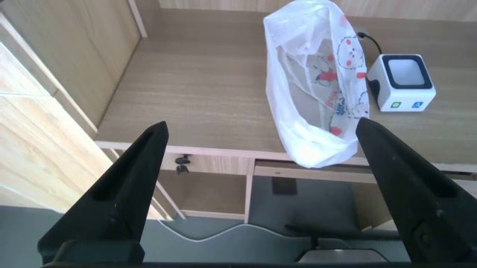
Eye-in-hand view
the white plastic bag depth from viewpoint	55.6 centimeters.
